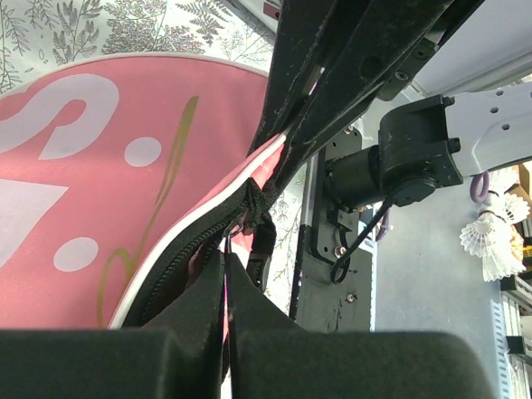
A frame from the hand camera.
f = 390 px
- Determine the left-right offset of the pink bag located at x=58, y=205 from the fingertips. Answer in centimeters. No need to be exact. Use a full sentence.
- Seen from the wrist camera, the pink bag located at x=58, y=205 is offset from the fingertips by 8 cm to the left.
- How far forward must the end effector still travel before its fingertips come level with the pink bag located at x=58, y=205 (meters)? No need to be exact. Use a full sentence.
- The forward offset of the pink bag located at x=58, y=205 from the gripper's fingertips along the tool axis is 0.04 m.
